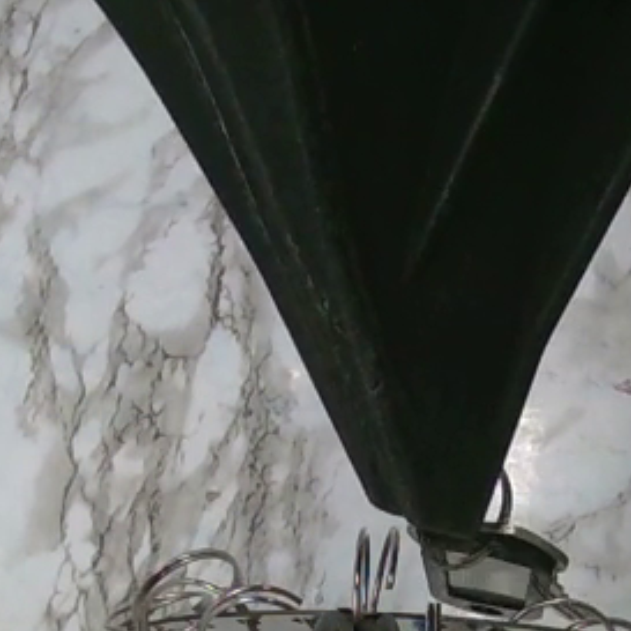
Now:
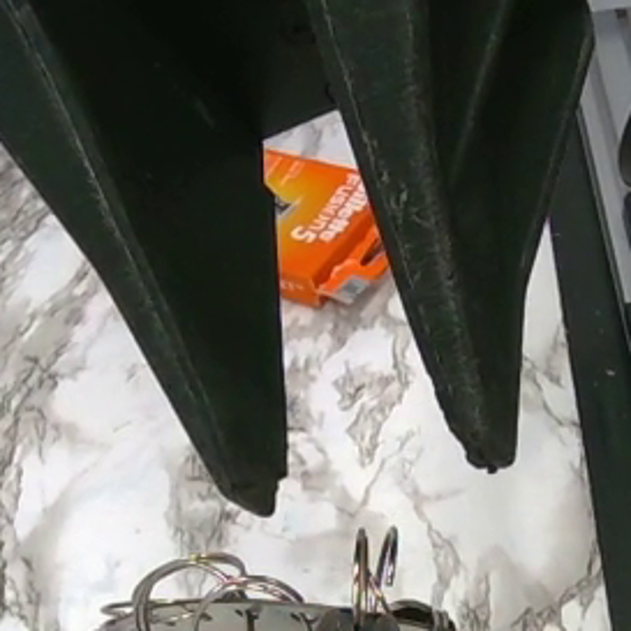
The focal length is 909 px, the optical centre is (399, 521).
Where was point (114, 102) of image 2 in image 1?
moved
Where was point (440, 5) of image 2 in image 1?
moved
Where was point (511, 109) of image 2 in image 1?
moved
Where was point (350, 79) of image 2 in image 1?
moved
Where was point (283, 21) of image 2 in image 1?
moved
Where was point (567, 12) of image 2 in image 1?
moved
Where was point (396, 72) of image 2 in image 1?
moved
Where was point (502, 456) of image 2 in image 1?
moved
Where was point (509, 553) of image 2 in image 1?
out of view
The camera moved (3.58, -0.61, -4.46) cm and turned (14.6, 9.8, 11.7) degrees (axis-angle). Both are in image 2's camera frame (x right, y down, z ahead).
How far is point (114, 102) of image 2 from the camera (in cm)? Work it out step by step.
In image 1: it moved, so can't triangulate
Depth ~ 12.5 cm
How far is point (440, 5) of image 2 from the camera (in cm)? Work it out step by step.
In image 1: it moved, so can't triangulate
Depth ~ 11.1 cm
